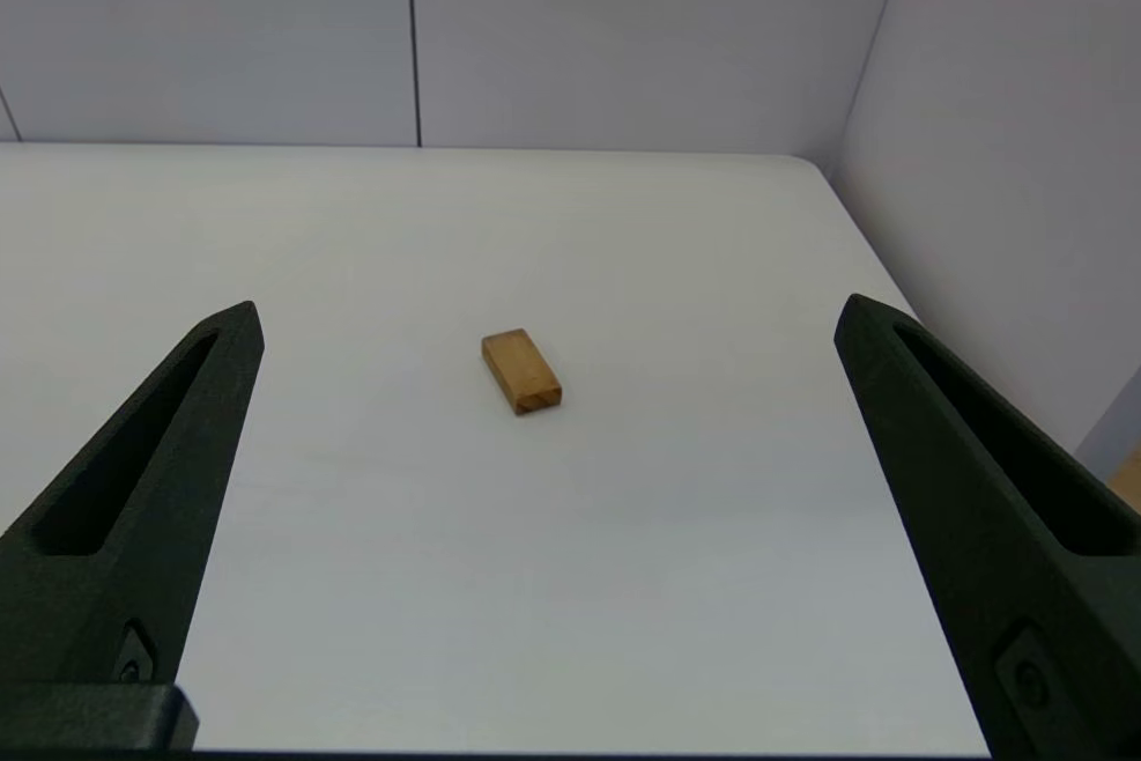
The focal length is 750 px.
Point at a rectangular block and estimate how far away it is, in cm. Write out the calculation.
Pixel: (521, 370)
Opposite edges: (500, 333), (543, 409)
Apparent size = sqrt((543 - 500)**2 + (409 - 333)**2) = 87 px
True size ~ 5.5 cm
Distance from the camera = focal length * true size / apparent size = 750 * 5.5 / 87 = 47.4 cm
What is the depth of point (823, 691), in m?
0.309
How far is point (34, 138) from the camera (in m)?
0.748
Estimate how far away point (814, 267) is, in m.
0.557
